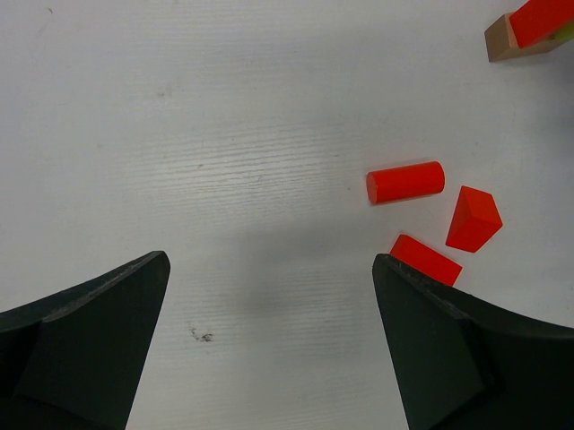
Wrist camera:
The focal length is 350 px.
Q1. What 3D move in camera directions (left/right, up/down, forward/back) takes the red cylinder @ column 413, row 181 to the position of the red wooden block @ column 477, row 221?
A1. 47 mm right, 28 mm down and 3 mm forward

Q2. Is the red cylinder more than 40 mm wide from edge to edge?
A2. nope

